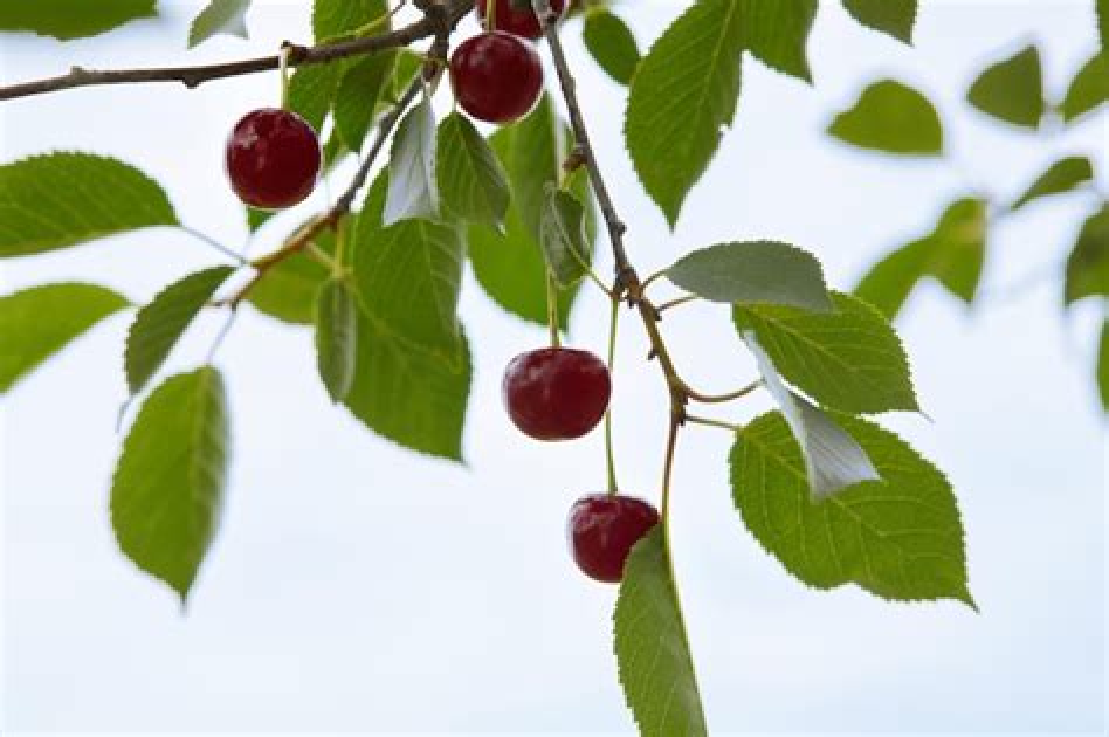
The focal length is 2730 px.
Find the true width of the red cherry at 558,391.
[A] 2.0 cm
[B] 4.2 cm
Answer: [A] 2.0 cm
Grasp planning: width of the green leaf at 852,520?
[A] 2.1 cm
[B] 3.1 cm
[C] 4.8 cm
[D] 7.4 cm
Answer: [B] 3.1 cm
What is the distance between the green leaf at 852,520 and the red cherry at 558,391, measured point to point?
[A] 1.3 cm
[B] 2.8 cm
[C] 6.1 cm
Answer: [C] 6.1 cm
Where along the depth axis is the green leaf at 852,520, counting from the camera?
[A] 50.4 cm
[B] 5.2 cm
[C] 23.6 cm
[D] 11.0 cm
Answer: [A] 50.4 cm
